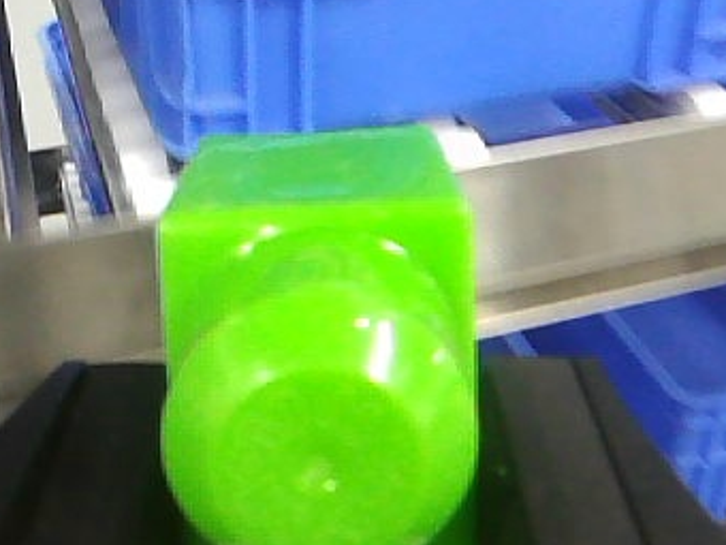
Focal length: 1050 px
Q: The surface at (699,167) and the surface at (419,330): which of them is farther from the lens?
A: The surface at (699,167).
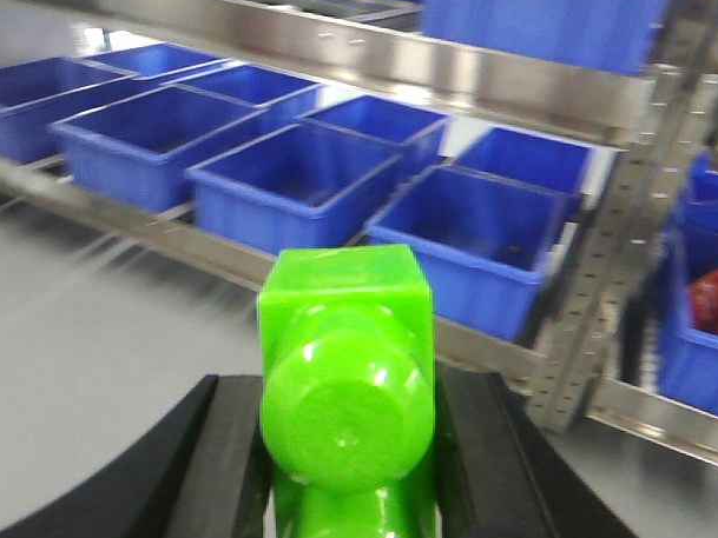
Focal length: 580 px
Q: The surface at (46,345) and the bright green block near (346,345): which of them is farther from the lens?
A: The surface at (46,345).
